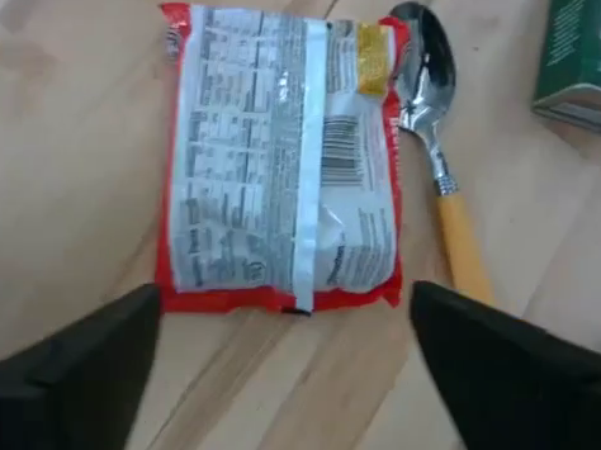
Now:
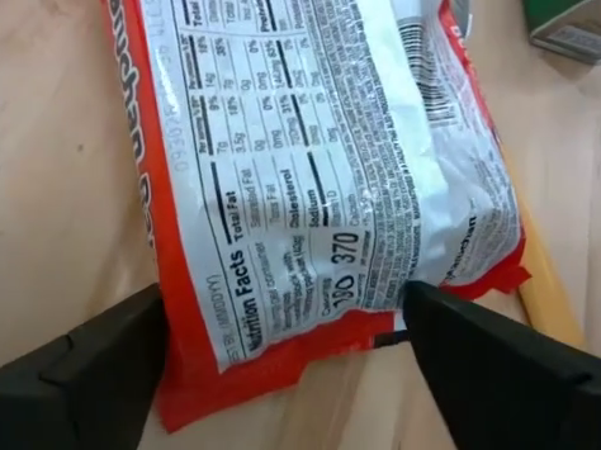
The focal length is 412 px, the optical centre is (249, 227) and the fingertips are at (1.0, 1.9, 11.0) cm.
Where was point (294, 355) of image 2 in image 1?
[227, 299]
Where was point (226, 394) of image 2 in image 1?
[182, 305]
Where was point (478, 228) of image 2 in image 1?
[349, 254]
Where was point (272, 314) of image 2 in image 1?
[209, 269]
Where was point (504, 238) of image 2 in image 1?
[378, 266]
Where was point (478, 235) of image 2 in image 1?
[352, 258]
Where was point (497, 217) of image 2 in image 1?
[368, 251]
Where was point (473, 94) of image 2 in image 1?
[388, 167]
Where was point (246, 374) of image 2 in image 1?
[195, 299]
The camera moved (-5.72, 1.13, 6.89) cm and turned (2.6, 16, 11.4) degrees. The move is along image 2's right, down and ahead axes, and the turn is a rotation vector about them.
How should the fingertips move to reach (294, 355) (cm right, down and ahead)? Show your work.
Match in image 1: (227, 299)
Lens distortion: small
Corrected for the turn = (227, 299) rotated by (-2.6, -16, -11.4) degrees = (125, 338)
Disparity in x = 125 - 294 = -169 px
Pixels from centre = 125 - 249 = -124 px
Depth = (focal length * move right - pixels from centre * move ahead) / disparity = (412 * (-5.72) - (-124) * 6.89) / (-169) = (-2356.64 - (-854.36)) / (-169) = -1502.28 / (-169) = 8.9 cm
Right of the camera = (x - centre x) * depth / focal length = (294 - 249) * 8.9 / 412 = 1.0 cm
Down from the camera = (y - centre y) * depth / focal length = (355 - 227) * 8.9 / 412 = 2.8 cm
From the fingertips = (right, down, depth) - fingertips = (1.0, 2.8, 8.9) - (1.0, 1.9, 11.0) = (0.0, 0.9, -2.1) cm
Between the fingers? yes
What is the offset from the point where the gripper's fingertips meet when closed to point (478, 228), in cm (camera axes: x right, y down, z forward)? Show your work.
Match in image 1: (349, 254)
Lens distortion: small
Corrected for the turn = (349, 254) rotated by (-2.6, -16, -11.4) degrees = (238, 263)
Disparity in x = 238 - 478 = -240 px
Pixels from centre = 238 - 249 = -11 px
Depth = (focal length * move right - pixels from centre * move ahead) / disparity = (412 * (-5.72) - (-11) * 6.89) / (-240) = (-2356.64 - (-75.79)) / (-240) = -2280.85 / (-240) = 9.5 cm
Right of the camera = (x - centre x) * depth / focal length = (478 - 249) * 9.5 / 412 = 5.3 cm
Down from the camera = (y - centre y) * depth / focal length = (228 - 227) * 9.5 / 412 = 0.0 cm
From the fingertips = (right, down, depth) - fingertips = (5.3, 0.0, 9.5) - (1.0, 1.9, 11.0) = (4.3, -1.9, -1.5) cm
Between the fingers? no
